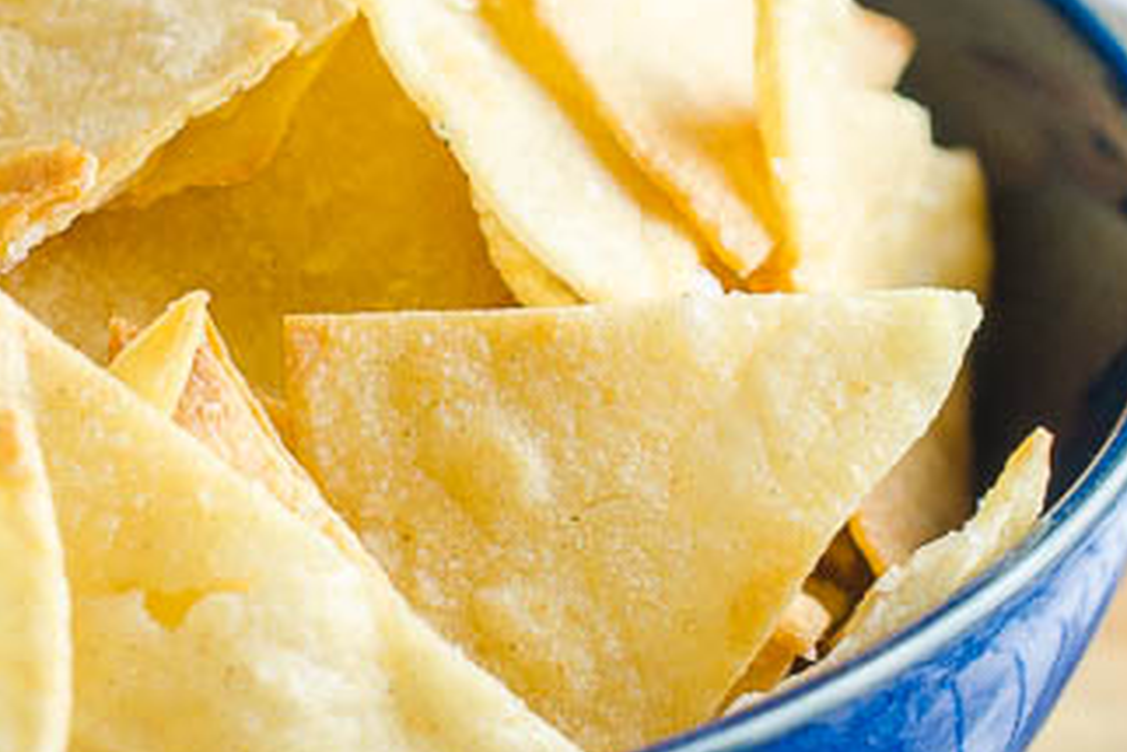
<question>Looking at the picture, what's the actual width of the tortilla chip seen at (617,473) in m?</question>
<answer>0.064</answer>
